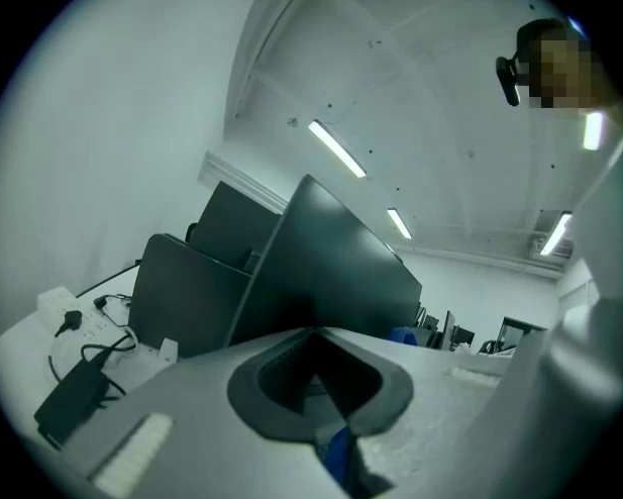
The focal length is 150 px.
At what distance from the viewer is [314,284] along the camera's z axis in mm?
221

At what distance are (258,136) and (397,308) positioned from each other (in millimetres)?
3670

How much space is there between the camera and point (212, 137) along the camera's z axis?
6.195ft

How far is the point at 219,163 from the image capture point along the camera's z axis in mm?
2274

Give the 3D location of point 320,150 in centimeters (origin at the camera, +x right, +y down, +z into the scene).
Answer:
(18.7, -205.6, 283.4)

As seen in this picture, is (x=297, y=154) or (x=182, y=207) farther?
(x=297, y=154)

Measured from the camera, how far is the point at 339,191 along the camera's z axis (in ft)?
12.245

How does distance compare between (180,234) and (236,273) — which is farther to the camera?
(180,234)

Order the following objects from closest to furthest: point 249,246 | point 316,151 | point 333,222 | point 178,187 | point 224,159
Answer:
point 333,222, point 249,246, point 178,187, point 224,159, point 316,151

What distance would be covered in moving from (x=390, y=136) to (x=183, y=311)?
305.3cm

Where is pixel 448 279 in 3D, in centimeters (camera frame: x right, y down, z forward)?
(325.7, 69.4, 286.6)

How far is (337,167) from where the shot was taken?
3.089 meters

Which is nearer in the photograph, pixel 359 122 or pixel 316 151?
pixel 359 122

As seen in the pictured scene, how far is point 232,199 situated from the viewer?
0.430 metres

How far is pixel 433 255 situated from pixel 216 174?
538.5 cm

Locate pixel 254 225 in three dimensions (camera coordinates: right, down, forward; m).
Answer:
(-0.185, -0.078, 0.479)

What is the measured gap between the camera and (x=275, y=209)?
10.272 feet

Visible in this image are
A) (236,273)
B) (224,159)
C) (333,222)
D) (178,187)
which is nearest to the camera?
(333,222)

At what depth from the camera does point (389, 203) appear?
341.0 cm

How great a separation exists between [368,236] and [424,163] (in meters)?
2.954

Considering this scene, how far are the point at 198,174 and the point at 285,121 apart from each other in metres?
1.903

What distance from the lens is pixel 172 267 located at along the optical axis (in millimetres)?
222

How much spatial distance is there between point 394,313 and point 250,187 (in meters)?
3.023
